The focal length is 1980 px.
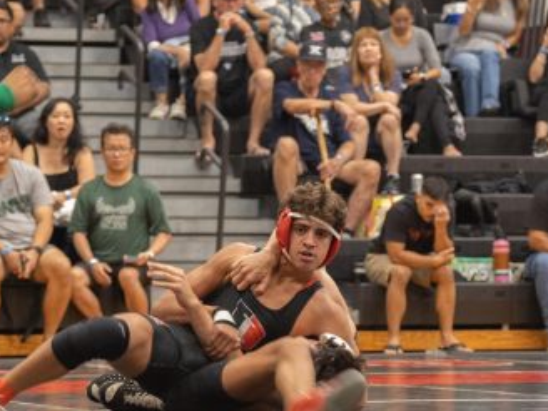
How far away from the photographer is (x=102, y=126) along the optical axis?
49.8ft

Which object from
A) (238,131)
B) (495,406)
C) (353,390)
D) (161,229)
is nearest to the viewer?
(353,390)

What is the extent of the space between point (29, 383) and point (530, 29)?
11.7m

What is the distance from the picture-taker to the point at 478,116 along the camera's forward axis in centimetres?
1632

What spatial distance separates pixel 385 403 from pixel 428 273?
522 centimetres

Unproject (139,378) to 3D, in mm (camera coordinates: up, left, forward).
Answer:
(-592, 460, 6767)

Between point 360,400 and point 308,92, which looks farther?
point 308,92

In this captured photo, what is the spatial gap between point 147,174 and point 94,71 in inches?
54.2

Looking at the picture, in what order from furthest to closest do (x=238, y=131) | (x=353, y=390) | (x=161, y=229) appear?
(x=238, y=131) → (x=161, y=229) → (x=353, y=390)

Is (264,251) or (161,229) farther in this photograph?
(161,229)

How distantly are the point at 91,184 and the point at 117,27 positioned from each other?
3.82 meters

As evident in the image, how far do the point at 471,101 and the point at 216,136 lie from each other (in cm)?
239

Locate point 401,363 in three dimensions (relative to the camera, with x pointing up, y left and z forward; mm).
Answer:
(-901, -729, 11337)

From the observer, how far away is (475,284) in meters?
13.7

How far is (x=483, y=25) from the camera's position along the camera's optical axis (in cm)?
1677

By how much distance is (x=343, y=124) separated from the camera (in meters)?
14.3

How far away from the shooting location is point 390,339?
13090mm

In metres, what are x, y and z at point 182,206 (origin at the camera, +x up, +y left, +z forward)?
(-0.01, 0.67, 14.56)

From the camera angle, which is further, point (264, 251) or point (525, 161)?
point (525, 161)

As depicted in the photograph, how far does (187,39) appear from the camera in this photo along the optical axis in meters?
15.5

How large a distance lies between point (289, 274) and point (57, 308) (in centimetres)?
570

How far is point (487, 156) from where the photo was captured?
50.8 ft

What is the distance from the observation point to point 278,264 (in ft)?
22.4
